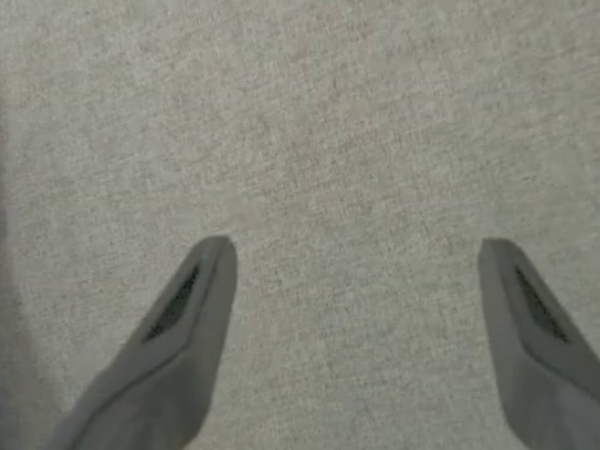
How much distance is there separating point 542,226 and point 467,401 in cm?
4.7

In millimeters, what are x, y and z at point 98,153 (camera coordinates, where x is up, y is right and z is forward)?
(23, -64, 206)

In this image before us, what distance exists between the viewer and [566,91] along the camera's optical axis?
0.477 feet

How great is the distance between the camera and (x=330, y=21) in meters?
0.175

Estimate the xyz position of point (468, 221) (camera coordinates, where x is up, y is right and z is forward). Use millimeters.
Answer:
(1, 42, 155)

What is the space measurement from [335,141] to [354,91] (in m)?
0.015

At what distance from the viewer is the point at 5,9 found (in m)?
0.233

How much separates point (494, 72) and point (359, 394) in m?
0.090

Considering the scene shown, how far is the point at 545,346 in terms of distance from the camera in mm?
84

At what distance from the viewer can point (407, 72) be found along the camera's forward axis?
0.163 m

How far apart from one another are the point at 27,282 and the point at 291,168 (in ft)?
0.330

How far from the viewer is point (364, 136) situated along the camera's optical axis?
0.168 metres

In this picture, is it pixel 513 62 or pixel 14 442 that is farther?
pixel 14 442

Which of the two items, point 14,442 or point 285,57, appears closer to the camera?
point 285,57

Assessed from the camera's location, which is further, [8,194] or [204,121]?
[8,194]

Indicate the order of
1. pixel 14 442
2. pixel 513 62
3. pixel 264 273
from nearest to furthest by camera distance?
pixel 513 62 → pixel 264 273 → pixel 14 442

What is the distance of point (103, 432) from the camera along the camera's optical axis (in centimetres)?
7.5

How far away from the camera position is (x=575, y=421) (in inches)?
2.92

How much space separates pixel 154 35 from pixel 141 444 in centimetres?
15.3

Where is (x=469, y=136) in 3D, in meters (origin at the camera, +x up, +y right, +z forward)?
(0.022, 0.043, 0.155)

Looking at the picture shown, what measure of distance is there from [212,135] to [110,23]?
0.058 metres

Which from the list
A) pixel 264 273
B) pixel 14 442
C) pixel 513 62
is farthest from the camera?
pixel 14 442

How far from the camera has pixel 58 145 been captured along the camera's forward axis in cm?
21.3
